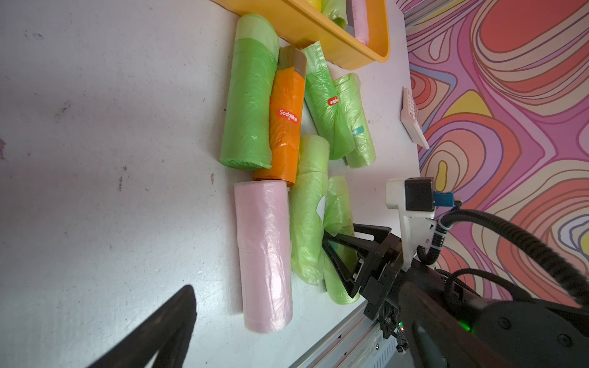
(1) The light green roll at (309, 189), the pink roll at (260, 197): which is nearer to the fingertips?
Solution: the pink roll
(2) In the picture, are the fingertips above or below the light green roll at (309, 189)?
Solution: below
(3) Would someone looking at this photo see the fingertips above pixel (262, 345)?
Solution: yes
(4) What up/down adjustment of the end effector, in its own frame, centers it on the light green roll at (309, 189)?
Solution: 1.0 inches down
